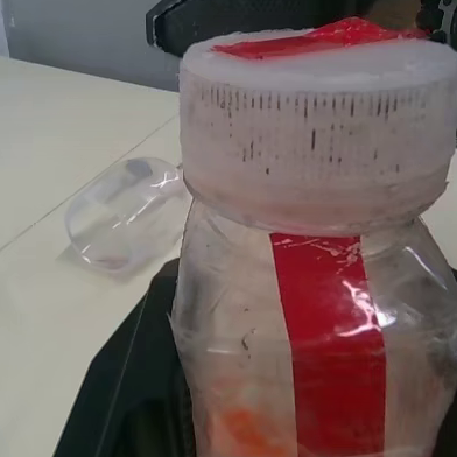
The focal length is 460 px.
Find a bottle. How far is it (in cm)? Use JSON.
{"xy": [321, 320], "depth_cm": 5.8}
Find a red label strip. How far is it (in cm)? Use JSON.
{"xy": [336, 342], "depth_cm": 5.6}
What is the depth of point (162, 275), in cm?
7.7
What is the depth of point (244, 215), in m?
0.062
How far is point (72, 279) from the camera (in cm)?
30.7
